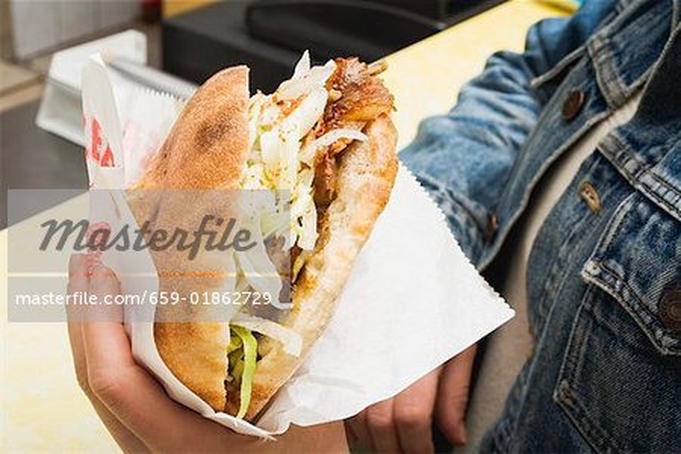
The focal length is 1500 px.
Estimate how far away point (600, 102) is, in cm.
83.9
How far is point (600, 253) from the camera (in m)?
0.747
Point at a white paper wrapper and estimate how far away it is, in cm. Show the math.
Location: (374, 304)
Endpoints: (90, 162), (450, 356)
Apparent size = √((450 - 90)² + (356 - 162)²) = 409 px
Real size ≈ 19.8 cm
Depth = focal length · real size / apparent size = 1500 · 19.8 / 409 = 72.6 cm
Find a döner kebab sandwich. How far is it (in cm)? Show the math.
Location: (324, 217)
Endpoints: (218, 410), (321, 65)
Apparent size = √((321 - 218)² + (410 - 65)²) = 360 px
Real size ≈ 16.7 cm
Depth = focal length · real size / apparent size = 1500 · 16.7 / 360 = 69.6 cm
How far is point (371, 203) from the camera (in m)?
0.702
